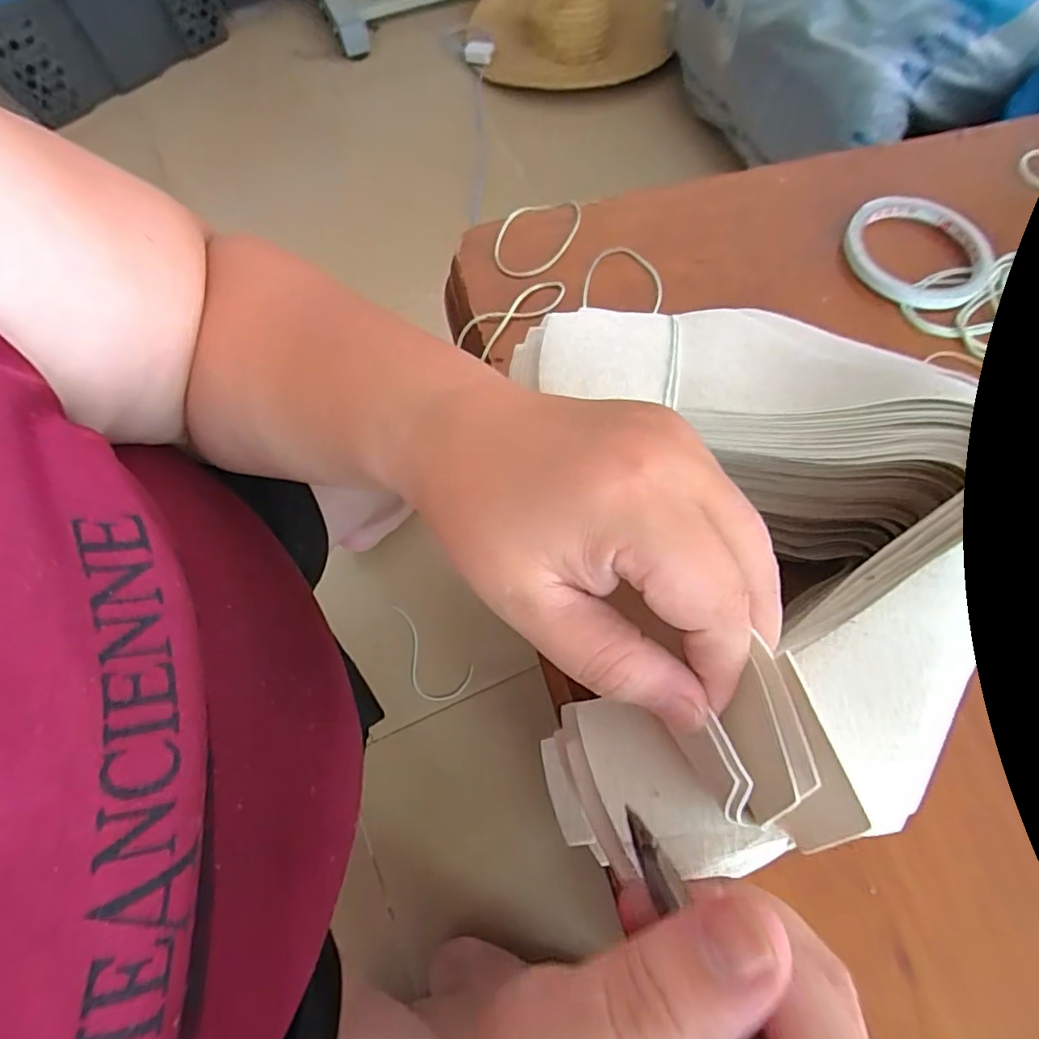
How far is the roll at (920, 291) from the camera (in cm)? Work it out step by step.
Edges: (843, 251), (994, 252)
True span ≈ 10.1 cm
Span in pixels = sqrt((994 - 843)^2 + (252 - 251)^2) = 151 px
Focal length ≈ 580 px
Distance from the camera = focal length * true span / span in pixels = 580 * 10.1 / 151 = 38.8 cm
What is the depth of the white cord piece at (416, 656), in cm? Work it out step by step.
Edges: (392, 606), (473, 672)
True span ≈ 12.9 cm
Span in pixels = sqrt((473 - 392)^2 + (672 - 606)^2) = 104 px
Distance from the camera = focal length * true span / span in pixels = 580 * 12.9 / 104 = 71.9 cm
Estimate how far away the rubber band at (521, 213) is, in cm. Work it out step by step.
Edges: (495, 239), (574, 239)
True span ≈ 5.4 cm
Span in pixels = 574 - 495 = 79 px
Distance from the camera = focal length * true span / span in pixels = 580 * 5.4 / 79 = 39.6 cm
